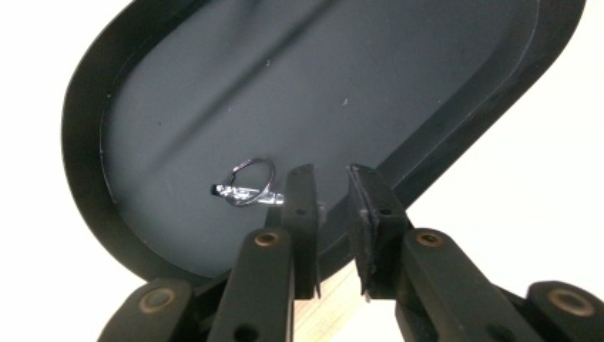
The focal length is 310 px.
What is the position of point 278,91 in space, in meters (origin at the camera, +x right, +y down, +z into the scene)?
(-0.013, -0.045, 0.174)

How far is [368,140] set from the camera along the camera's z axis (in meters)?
0.180

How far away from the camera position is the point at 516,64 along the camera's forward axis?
0.193 m

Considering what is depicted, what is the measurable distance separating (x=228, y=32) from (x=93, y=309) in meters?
0.164

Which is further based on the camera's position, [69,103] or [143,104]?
[143,104]

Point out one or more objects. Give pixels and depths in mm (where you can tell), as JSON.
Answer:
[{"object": "ring", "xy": [251, 183]}, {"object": "black tray", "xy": [398, 79], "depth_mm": 183}]

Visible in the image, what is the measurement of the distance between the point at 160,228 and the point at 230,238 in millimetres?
37

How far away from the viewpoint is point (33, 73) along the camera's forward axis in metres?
0.157

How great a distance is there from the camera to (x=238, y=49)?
17.0 centimetres

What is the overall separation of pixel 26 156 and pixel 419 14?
230 mm

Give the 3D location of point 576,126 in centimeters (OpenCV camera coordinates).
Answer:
(17.9, -3.0, 20.1)

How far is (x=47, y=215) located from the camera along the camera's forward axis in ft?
0.516

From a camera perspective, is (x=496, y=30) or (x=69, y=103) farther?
(x=496, y=30)

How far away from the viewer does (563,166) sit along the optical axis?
200mm

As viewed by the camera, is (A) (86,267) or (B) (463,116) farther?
(B) (463,116)

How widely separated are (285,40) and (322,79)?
30mm

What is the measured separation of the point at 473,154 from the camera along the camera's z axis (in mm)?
190

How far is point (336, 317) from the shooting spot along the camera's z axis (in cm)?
17.6
